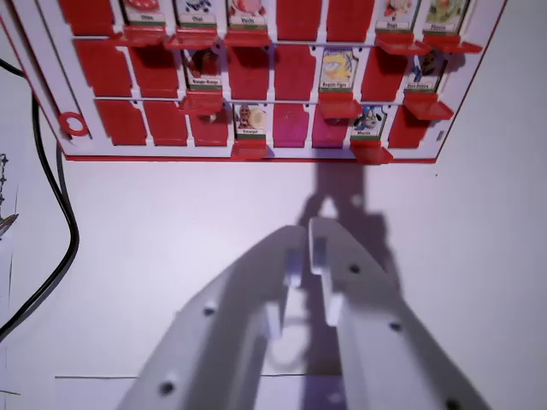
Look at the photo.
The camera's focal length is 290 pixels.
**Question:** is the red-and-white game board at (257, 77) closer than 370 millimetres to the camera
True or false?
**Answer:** True.

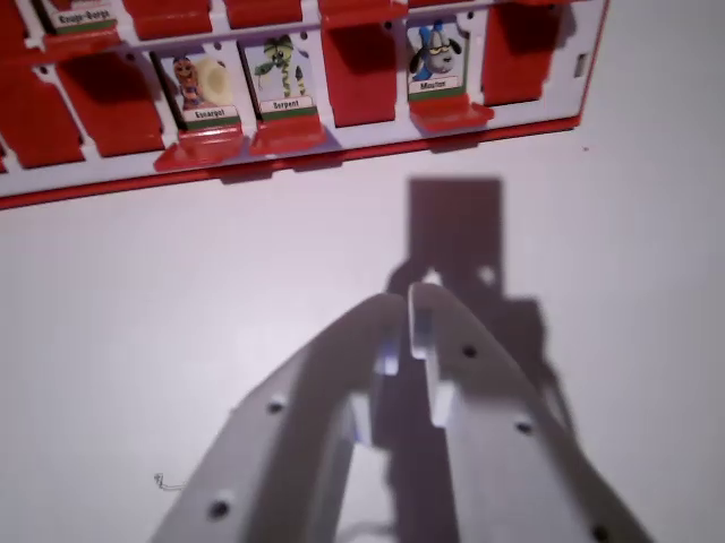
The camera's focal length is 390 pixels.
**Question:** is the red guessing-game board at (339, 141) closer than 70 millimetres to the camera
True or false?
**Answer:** False.

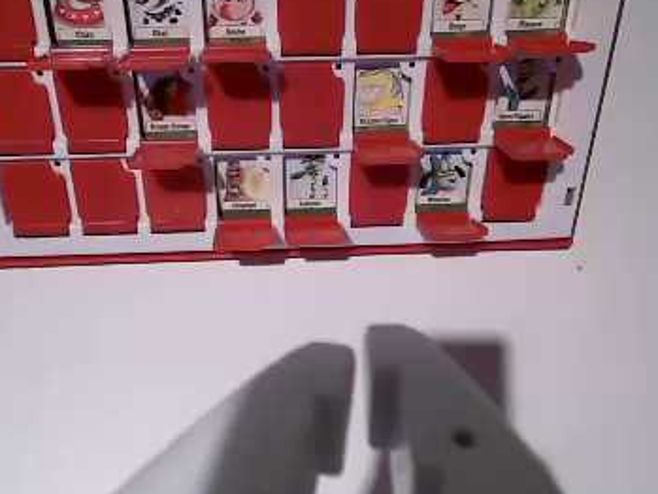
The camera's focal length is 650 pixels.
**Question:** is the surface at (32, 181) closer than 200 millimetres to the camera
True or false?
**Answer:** False.

